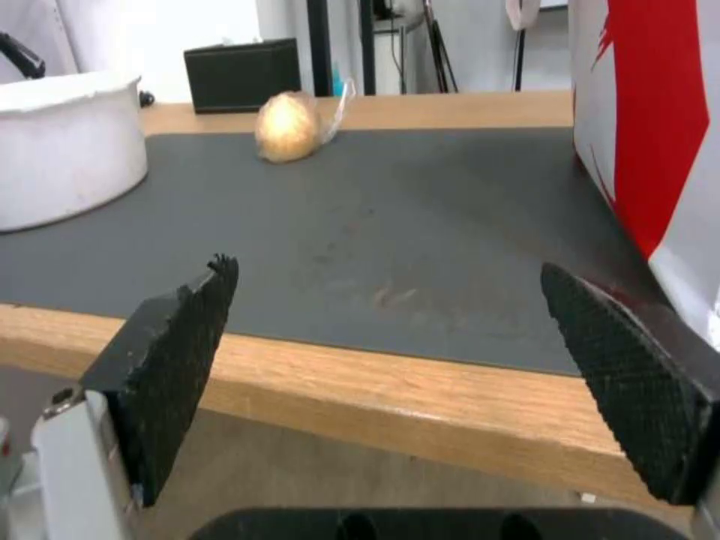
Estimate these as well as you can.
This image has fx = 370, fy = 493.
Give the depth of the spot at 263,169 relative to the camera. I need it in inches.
It's about 18.5 in away.
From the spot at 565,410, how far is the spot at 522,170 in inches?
I get 10.4 in.
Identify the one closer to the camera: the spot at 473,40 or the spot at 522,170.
The spot at 522,170 is the nearer one.
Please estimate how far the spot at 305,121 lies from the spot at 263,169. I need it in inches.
The distance is about 2.8 in.
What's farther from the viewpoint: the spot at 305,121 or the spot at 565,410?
The farther one is the spot at 305,121.
